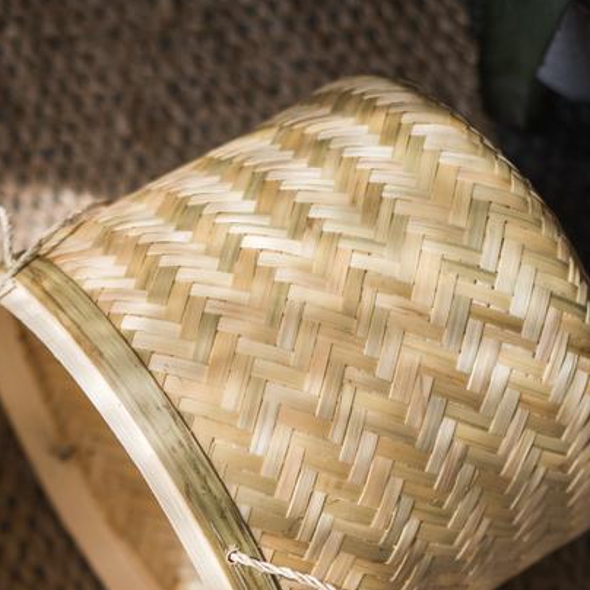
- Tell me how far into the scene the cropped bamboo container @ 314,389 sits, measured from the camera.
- 48.2 centimeters.
